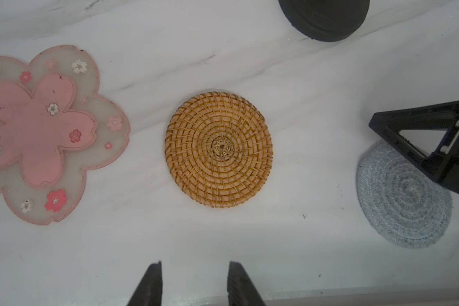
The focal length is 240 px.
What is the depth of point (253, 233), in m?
0.223
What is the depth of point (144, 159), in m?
0.222
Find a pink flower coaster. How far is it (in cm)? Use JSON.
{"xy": [42, 131], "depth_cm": 21.2}
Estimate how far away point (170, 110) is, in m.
0.235
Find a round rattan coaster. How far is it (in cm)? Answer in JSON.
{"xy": [219, 153], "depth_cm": 22.9}
